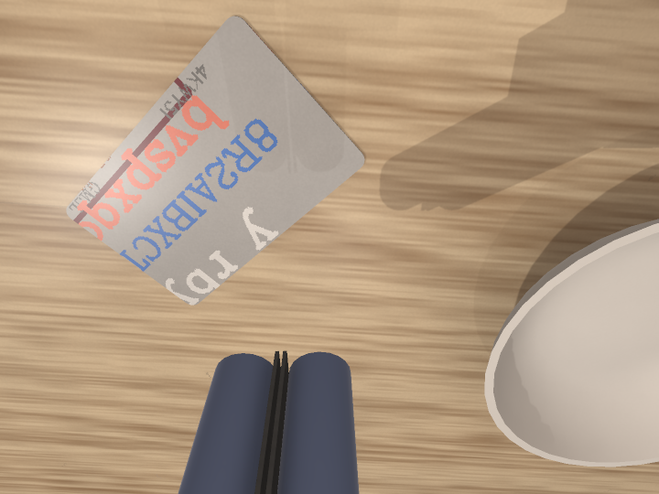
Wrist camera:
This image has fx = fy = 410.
### Hey, is the bowl at [585, 357] within 2.3 inches of your fingertips right now? Write 1 for yes and 0 for no.
0

### To line the hand up with the card at [216, 167], how far left or right, and how far up or down, in inches? Roughly is fine.
Left 1 inch and up 1 inch.

### For pointing straight at the surface at [384, 205], is the needed shift up or down in the camera frame?
Up.

### Gripper-frame vertical error to the surface at [547, 477], in inches? Roughly is fine.
Down 5 inches.

